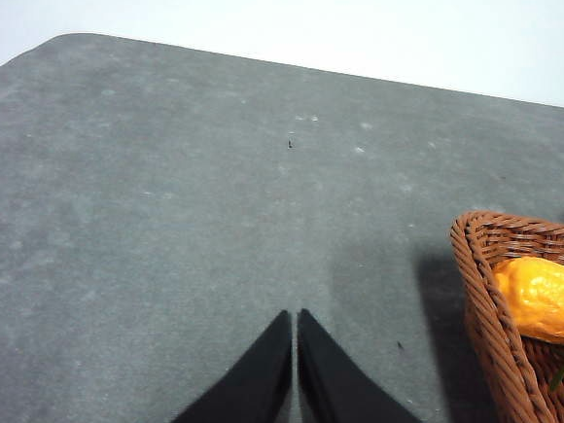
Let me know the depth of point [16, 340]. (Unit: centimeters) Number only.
23.9
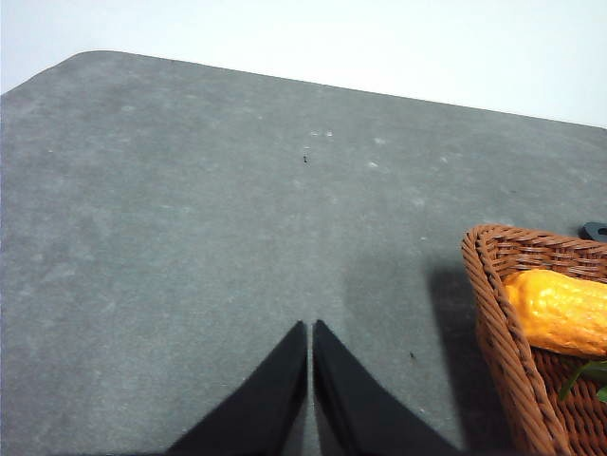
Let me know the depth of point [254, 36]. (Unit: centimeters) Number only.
67.1
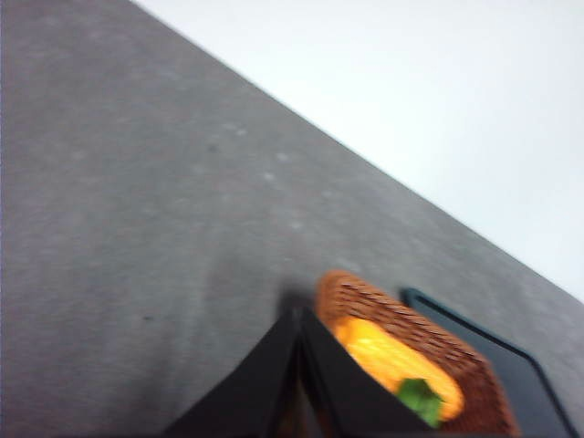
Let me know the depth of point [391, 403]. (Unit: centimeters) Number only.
7.6
